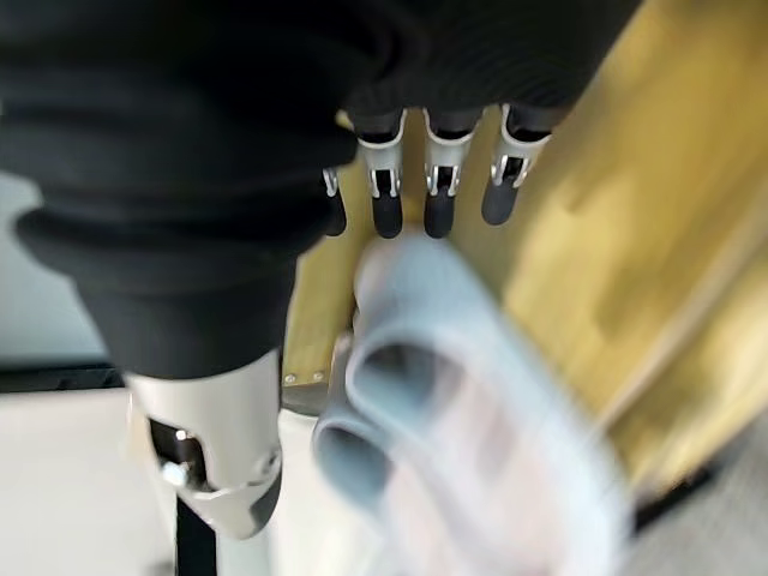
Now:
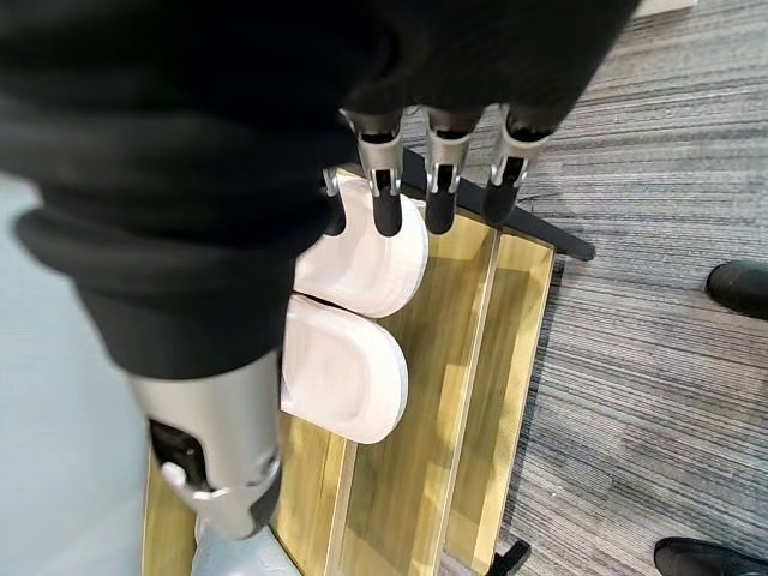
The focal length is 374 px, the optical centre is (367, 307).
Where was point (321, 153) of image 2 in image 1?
on the gripper
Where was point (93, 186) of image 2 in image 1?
on the gripper
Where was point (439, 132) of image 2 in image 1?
on the gripper
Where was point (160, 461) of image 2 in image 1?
on the gripper
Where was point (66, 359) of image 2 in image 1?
out of view
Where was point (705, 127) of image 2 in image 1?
out of view
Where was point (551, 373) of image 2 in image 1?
out of view
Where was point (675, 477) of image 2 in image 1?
out of view
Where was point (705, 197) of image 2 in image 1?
out of view
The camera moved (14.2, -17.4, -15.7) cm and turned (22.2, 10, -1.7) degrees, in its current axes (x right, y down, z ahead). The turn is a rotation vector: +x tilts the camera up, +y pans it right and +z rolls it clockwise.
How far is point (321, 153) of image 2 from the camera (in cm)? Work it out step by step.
In image 1: it moves with the camera, so can't triangulate
Estimated depth: about 5.3 cm
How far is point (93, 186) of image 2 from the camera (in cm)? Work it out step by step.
In image 1: it moves with the camera, so can't triangulate
Estimated depth: about 3.8 cm
